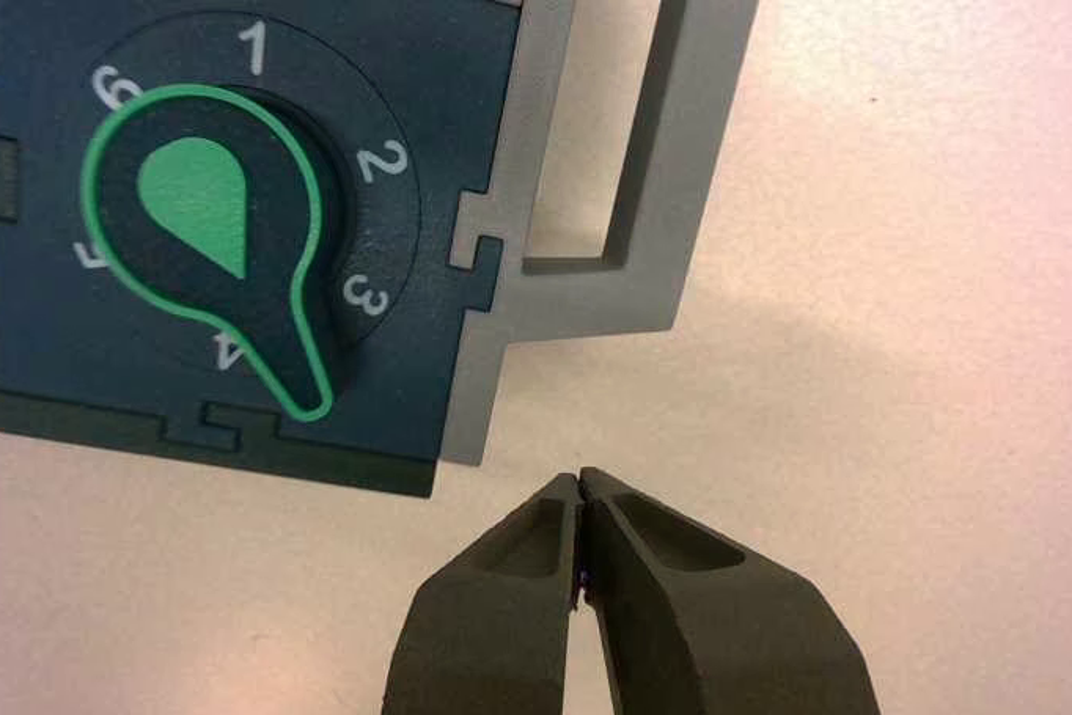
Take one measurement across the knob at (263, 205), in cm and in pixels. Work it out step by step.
True size ≈ 4.4 cm
Endpoints: (178, 314), (314, 141)
Size in the image = sqrt((314 - 178)^2 + (314 - 141)^2) = 220 px
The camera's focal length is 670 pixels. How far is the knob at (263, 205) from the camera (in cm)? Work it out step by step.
Distance from the camera = focal length * true size / size in the image = 670 * 4.4 / 220 = 13.4 cm
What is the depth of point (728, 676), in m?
0.070
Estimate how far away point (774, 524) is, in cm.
26.2
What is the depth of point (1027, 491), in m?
0.264
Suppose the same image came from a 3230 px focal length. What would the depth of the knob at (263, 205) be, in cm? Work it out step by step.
Distance from the camera = focal length * true size / size in the image = 3230 * 4.4 / 220 = 64.6 cm
